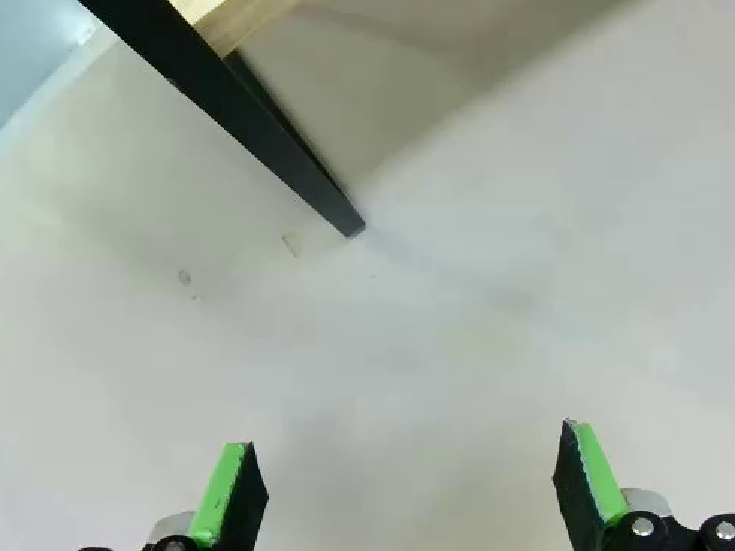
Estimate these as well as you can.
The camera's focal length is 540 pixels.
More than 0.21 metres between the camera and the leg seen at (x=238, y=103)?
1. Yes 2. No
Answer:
2
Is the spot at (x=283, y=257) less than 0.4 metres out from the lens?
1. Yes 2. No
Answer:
1
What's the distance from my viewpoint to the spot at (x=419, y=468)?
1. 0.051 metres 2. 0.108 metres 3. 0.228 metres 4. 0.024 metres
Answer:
3
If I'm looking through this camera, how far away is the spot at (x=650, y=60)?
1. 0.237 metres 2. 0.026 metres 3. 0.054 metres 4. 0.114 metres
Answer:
1
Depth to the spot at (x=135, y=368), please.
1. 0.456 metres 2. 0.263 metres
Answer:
2
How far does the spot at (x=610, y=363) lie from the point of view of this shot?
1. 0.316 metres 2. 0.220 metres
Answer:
2
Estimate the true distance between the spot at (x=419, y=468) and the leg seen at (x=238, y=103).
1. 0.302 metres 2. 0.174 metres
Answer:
2
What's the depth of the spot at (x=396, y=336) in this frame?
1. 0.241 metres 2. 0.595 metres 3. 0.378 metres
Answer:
1
